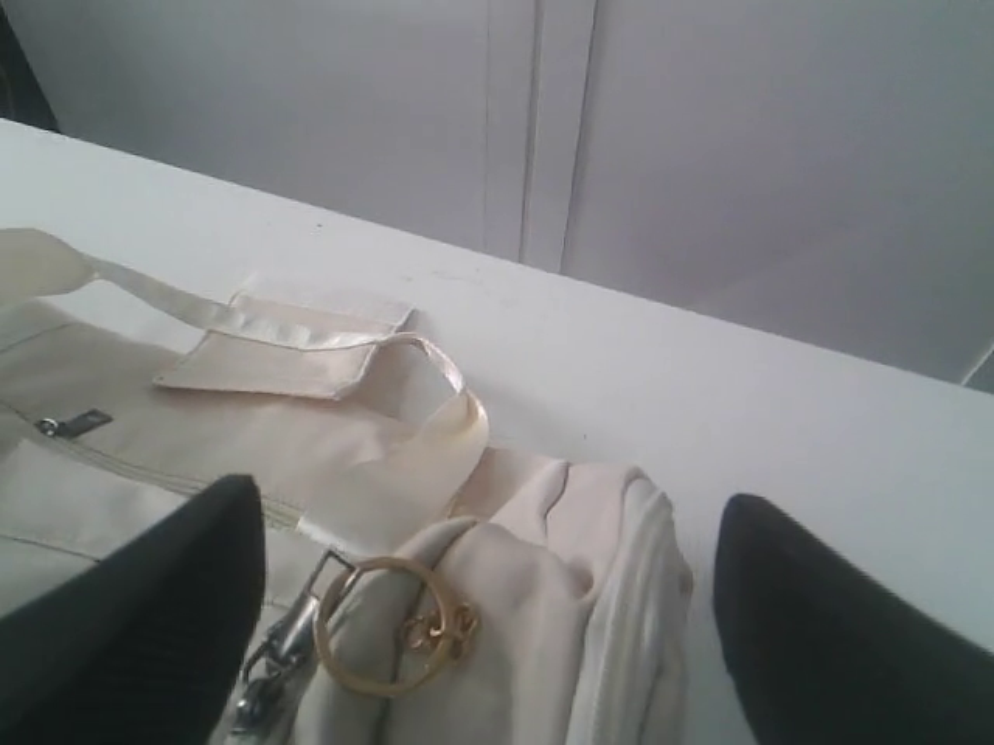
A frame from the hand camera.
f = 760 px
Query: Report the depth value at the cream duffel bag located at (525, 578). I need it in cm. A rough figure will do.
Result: 18 cm
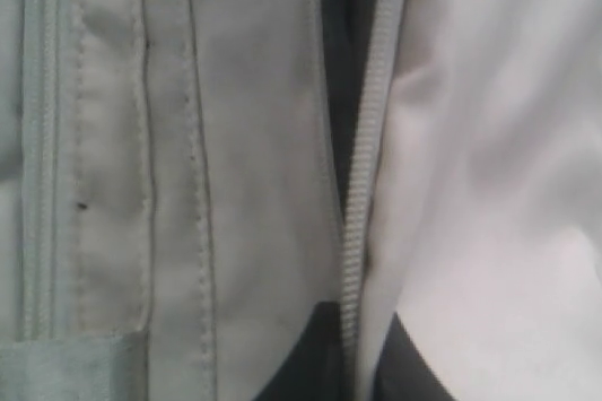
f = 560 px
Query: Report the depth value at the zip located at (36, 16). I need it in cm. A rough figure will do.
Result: 13 cm
